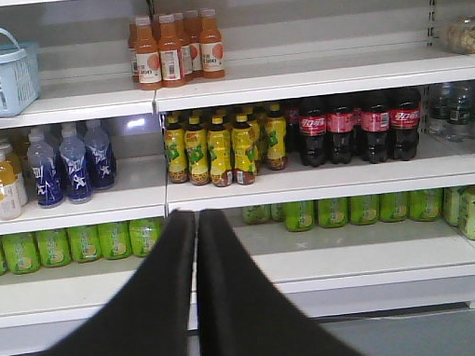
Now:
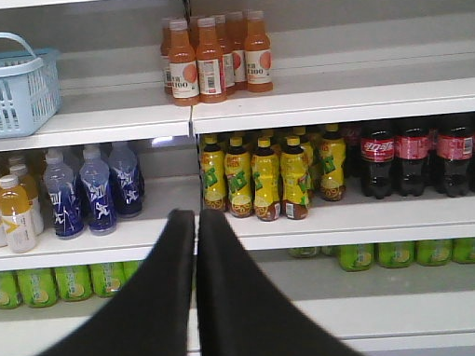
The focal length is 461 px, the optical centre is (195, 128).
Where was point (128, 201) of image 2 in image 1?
[102, 176]
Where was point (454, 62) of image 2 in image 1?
[376, 52]
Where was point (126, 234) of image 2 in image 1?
[100, 202]
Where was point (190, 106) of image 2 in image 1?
[154, 90]
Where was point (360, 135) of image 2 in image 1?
[298, 114]
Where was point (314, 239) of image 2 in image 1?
[262, 199]
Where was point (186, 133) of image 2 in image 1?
[151, 111]
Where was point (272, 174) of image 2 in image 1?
[224, 146]
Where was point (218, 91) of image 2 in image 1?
[178, 77]
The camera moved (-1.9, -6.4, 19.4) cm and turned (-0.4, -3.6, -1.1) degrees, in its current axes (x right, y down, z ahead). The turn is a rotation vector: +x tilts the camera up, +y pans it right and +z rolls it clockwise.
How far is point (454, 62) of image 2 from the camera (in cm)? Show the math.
Same point in image 1: (376, 52)
Lens distortion: small
Corrected for the turn = (376, 52) rotated by (0.4, 3.6, 1.1) degrees = (412, 50)
Disparity in x = 412 - 454 = -42 px
Pixels from centre = 412 - 195 = 217 px
Depth = (focal length × move right - pixels from centre × move ahead) / disparity = (461 × (-1.9) - 217 × 19.4) / (-42) = (-875.9 - 4209.8) / (-42) = -5085.7 / (-42) = 121.1 cm
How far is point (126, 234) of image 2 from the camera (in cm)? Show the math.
Same point in image 1: (100, 202)
Lens distortion: small
Corrected for the turn = (100, 202) rotated by (0.4, 3.6, 1.1) degrees = (129, 196)
Disparity in y = 196 - 234 = -38 px
Pixels from centre = 196 - 128 = 68 px
Depth = (focal length × move down - pixels from centre × move ahead) / disparity = (461 × (-6.4) - 68 × 19.4) / (-38) = (-2950.4 - 1319.2) / (-38) = -4269.6 / (-38) = 112.4 cm
